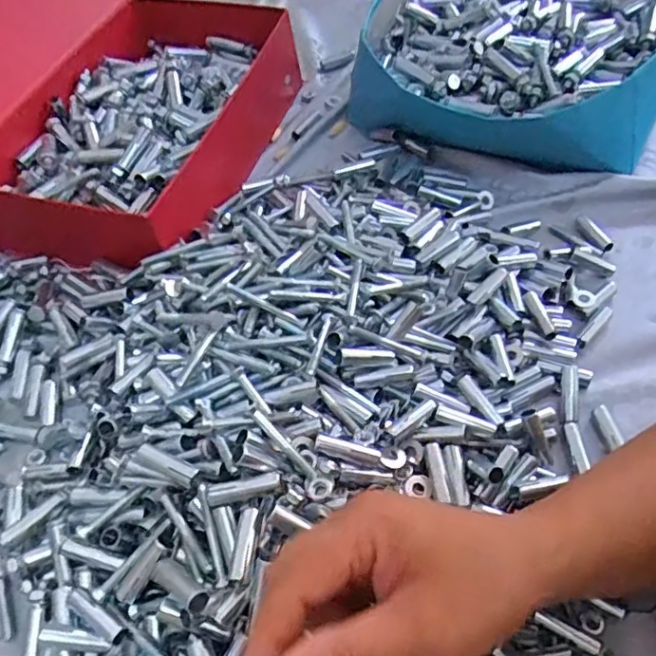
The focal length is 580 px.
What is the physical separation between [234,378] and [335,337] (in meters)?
0.069

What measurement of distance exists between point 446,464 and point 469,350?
3.55 inches

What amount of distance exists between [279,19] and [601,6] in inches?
12.14

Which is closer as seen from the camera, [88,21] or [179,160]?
[179,160]

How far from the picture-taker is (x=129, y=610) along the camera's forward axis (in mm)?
325

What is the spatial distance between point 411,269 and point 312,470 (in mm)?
181

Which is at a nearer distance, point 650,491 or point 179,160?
point 650,491

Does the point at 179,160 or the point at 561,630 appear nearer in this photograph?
the point at 561,630

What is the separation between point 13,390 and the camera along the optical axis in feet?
1.462

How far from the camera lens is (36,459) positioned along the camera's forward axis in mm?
413

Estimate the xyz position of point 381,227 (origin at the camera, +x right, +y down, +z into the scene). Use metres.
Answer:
(0.043, -0.078, 0.459)

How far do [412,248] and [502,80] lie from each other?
16.6 cm

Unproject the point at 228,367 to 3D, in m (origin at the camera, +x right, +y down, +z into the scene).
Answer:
(-0.061, 0.026, 0.371)

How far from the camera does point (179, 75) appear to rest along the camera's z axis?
21.98 inches

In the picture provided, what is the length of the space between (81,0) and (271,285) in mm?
403

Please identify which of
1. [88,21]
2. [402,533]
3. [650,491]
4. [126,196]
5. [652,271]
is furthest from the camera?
[88,21]

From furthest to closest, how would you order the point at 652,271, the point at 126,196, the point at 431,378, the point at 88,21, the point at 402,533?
the point at 88,21 → the point at 126,196 → the point at 652,271 → the point at 431,378 → the point at 402,533

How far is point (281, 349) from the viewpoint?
378mm

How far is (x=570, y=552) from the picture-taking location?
0.790 feet

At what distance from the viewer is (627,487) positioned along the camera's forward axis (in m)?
0.282

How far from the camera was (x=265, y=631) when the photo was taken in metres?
0.224

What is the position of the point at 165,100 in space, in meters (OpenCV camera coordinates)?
(-0.143, -0.203, 0.553)

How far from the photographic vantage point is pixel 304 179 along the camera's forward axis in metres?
0.546
